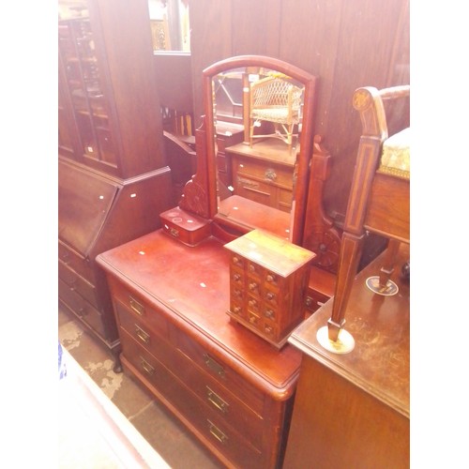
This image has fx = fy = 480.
Would a ruler show the mirror glass at column 258, row 142 as wider than 0.23 metres?
Answer: Yep
How long is the mirror frame at column 209, row 142, measured along its longest visible side (m)?
Answer: 0.74 metres
What's the span of the mirror glass at column 258, row 142 along its longest direction (m)?
Answer: 0.72 metres
From this photo, how wide is the mirror frame at column 209, row 142 (m)?
Answer: 0.49 metres
Can you measure the chair seat cushion at column 396, row 155 to the mirror frame at column 209, row 142 (m)?
Answer: 1.05 metres
From this vantage point, how far off is the mirror glass at column 258, row 142 (m)?
Answer: 2.01 metres
